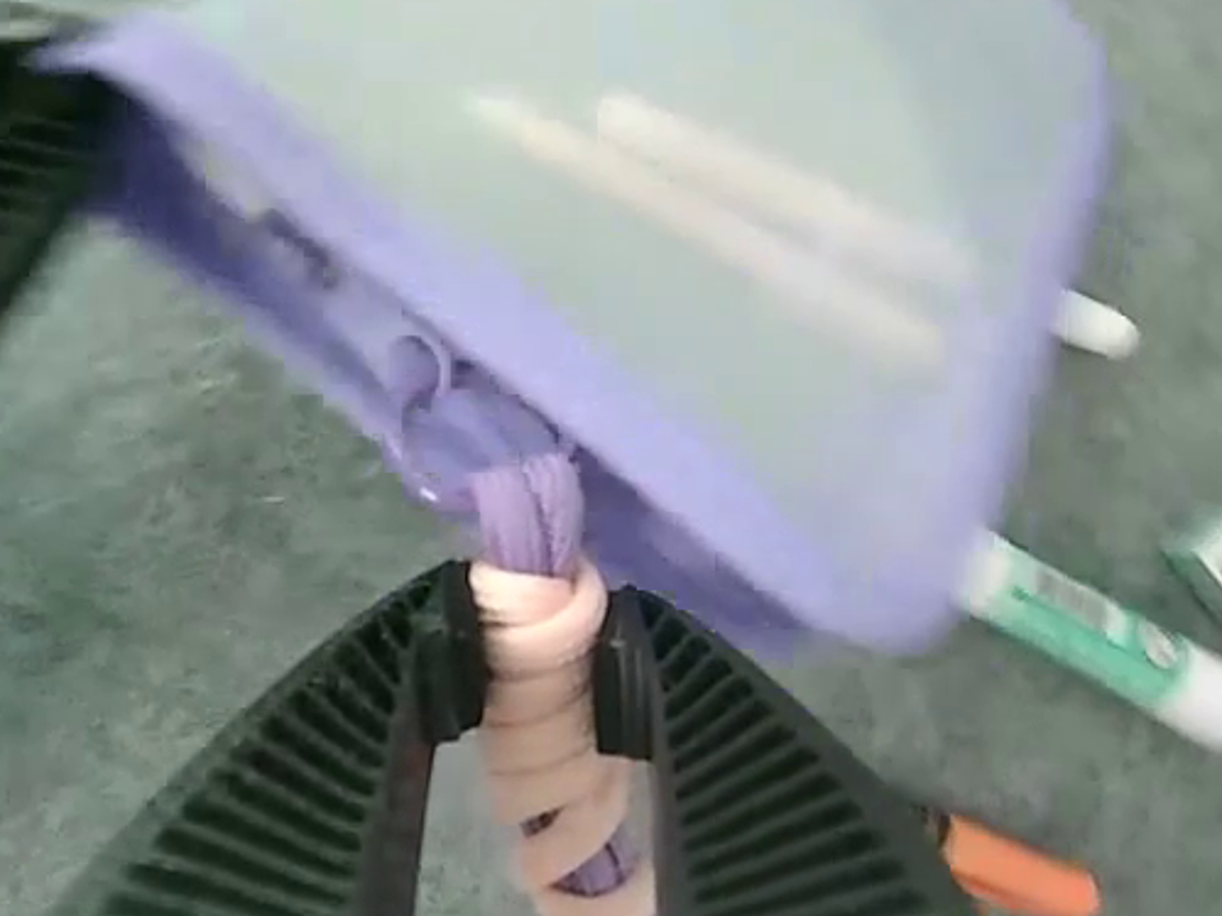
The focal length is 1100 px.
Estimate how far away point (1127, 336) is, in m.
0.277
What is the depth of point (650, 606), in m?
0.124
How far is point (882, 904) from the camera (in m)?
0.082
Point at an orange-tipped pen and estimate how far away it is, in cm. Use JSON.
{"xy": [1015, 878], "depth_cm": 26.1}
